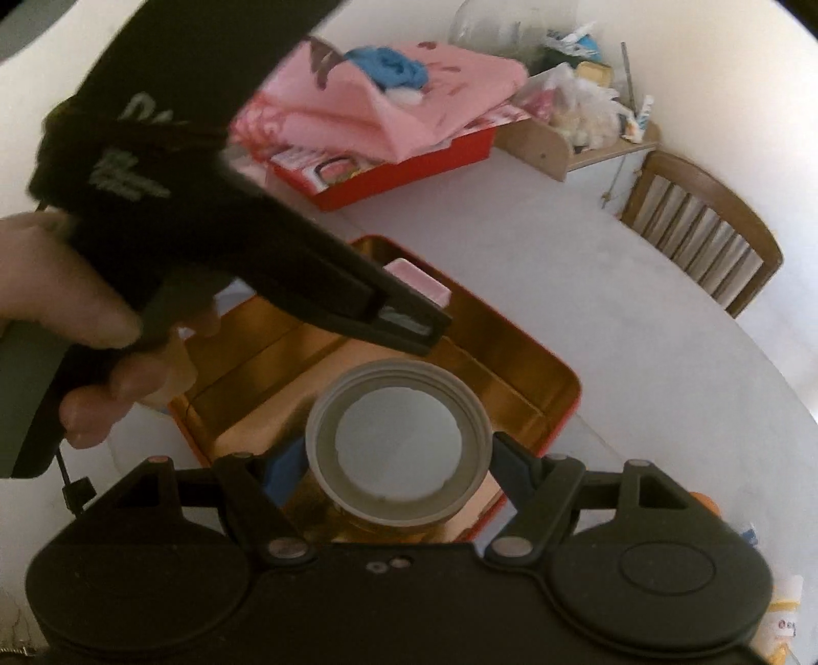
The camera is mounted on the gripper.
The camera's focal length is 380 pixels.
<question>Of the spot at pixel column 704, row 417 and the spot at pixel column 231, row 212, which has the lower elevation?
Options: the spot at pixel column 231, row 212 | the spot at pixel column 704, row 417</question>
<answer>the spot at pixel column 704, row 417</answer>
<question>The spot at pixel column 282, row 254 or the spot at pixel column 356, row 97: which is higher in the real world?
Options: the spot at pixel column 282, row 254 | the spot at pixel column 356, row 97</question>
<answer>the spot at pixel column 282, row 254</answer>
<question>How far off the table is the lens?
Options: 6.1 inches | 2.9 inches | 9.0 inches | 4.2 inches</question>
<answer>9.0 inches</answer>
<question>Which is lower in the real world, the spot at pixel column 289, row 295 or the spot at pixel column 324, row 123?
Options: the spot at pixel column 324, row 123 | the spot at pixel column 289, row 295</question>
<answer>the spot at pixel column 324, row 123</answer>
